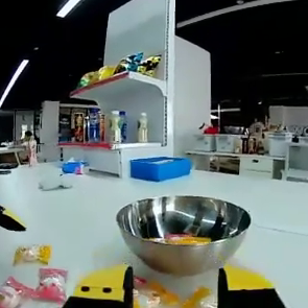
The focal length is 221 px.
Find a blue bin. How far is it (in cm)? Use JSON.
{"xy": [160, 168], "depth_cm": 99.4}
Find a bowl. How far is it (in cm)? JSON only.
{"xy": [184, 231], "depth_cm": 38.0}
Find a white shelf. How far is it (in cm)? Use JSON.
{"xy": [134, 110], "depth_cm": 137.5}
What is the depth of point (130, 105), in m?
1.38
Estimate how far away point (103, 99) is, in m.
1.50
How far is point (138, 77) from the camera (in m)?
1.09
